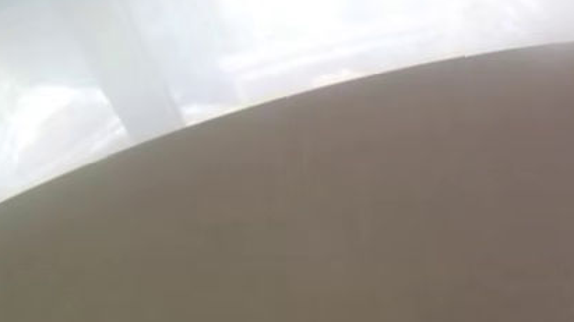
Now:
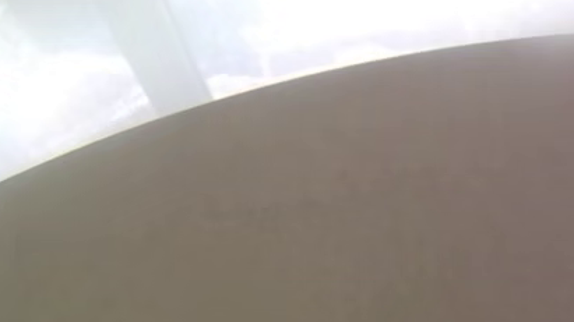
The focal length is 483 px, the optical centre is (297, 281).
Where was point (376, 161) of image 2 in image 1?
[339, 177]
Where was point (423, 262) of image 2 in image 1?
[386, 268]
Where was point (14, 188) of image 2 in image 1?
[1, 215]
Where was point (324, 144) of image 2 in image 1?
[291, 164]
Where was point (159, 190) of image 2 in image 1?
[139, 212]
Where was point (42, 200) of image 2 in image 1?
[28, 225]
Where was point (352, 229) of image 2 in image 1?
[319, 241]
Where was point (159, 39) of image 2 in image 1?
[135, 70]
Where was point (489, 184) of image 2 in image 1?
[446, 193]
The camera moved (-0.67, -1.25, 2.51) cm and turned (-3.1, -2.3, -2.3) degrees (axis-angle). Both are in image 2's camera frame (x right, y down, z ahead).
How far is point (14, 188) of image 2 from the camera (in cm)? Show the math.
Match in image 1: (1, 215)
Lens distortion: too large to triangulate
Estimated depth ≈ 45.5 cm
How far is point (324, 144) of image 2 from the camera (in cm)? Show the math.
Match in image 1: (291, 164)
Lens distortion: small
Corrected for the turn = (291, 164) rotated by (3.1, 2.3, 2.3) degrees = (316, 136)
Shift in x = 316 - 324 = -8 px, too small to triangulate
Estimated depth ≈ 38.8 cm
